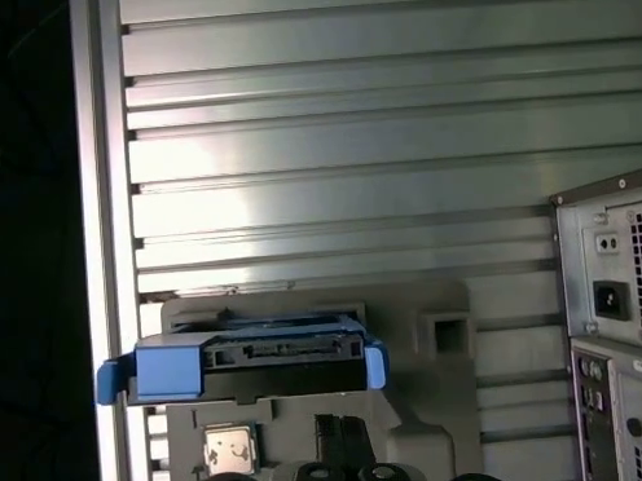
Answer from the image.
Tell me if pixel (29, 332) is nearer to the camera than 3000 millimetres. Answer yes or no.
yes
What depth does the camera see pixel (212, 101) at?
37.4 centimetres
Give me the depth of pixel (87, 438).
116.2 centimetres
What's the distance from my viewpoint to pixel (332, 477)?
11.0 centimetres
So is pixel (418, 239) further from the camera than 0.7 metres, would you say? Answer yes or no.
no
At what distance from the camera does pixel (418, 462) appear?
22.0 centimetres
